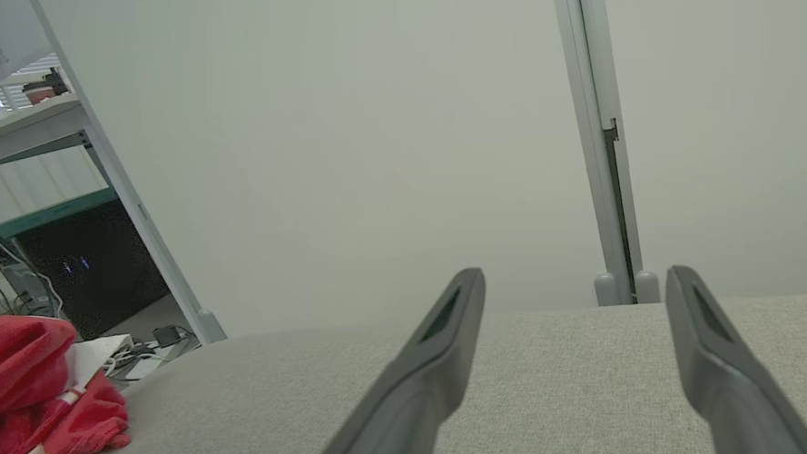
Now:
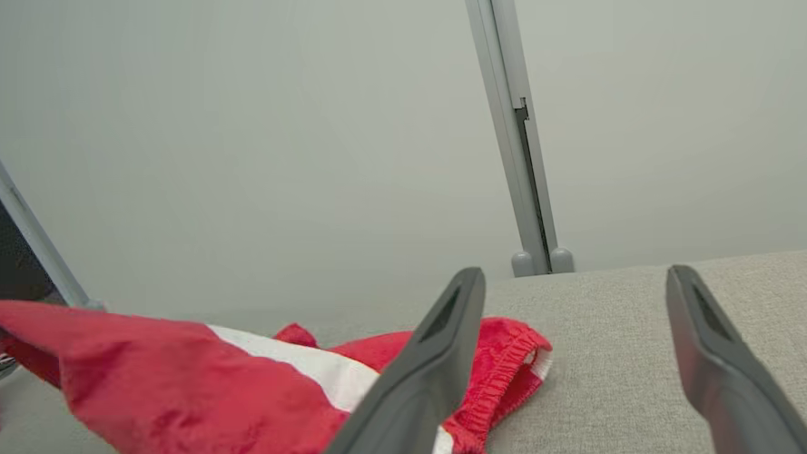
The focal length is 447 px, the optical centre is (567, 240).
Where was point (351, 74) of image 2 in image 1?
[444, 97]
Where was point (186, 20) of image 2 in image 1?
[295, 50]
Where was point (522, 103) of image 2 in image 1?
[612, 123]
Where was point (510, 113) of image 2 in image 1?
[599, 133]
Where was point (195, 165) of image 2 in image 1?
[299, 185]
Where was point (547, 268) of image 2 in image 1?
[631, 290]
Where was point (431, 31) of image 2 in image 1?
[522, 53]
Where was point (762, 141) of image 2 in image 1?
out of view
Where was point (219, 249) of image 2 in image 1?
[317, 263]
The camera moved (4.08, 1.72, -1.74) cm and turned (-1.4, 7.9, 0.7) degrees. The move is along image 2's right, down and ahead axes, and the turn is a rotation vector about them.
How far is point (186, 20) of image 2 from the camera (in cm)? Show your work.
Match in image 1: (295, 50)
Lens distortion: too large to triangulate
Estimated depth ≈ 67.4 cm
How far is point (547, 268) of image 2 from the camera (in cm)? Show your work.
Match in image 1: (631, 290)
Lens distortion: small
With the camera's turn undone = (631, 290) rotated by (1.4, -7.9, -0.7) degrees = (569, 278)
Shift in x = 569 - 547 = 22 px
Pixels from centre = 569 - 567 = 2 px
Depth = (focal length × move right - pixels from centre × move ahead) / shift = (447 × 4.08 - 2 × (-1.74)) / 22 = (1823.76 - (-3.48)) / 22 = 1827.24 / 22 = 83.1 cm
